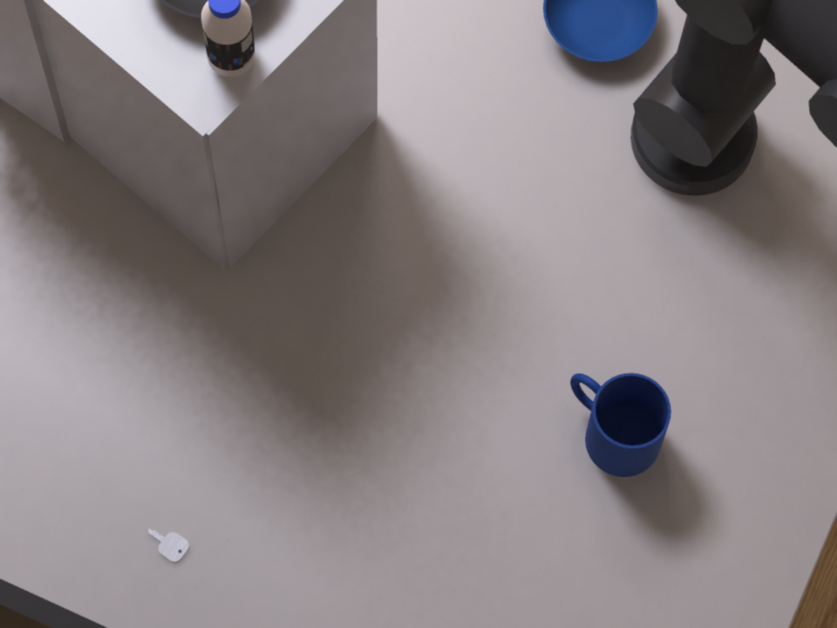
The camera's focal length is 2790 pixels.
How far into the scene is the bottle at [228, 37], counting from the camera? Report lengths in m. Digits only. -> 2.62
how far the key at [171, 545] from the bottle at [228, 37]
Report lengths in m. Digits only. -> 0.61
Q: distance between the mug at [624, 421] and pixel [506, 89]? Report lengths in m. Digits only. -> 0.41
